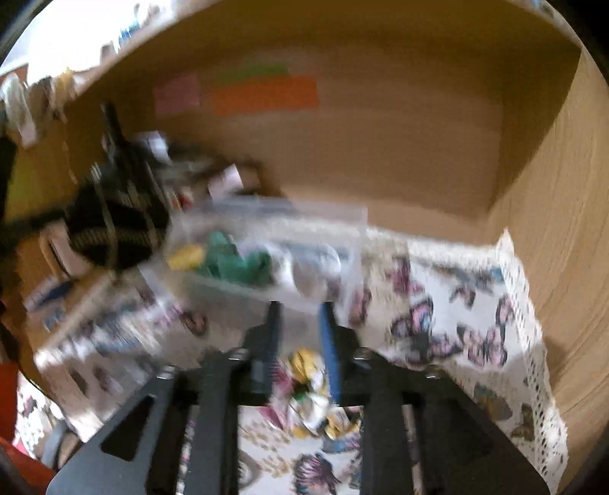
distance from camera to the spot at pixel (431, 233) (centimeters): 38.5
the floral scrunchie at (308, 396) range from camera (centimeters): 16.4
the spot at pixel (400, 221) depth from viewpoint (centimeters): 39.6
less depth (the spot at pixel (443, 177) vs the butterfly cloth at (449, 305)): butterfly cloth at (449, 305)
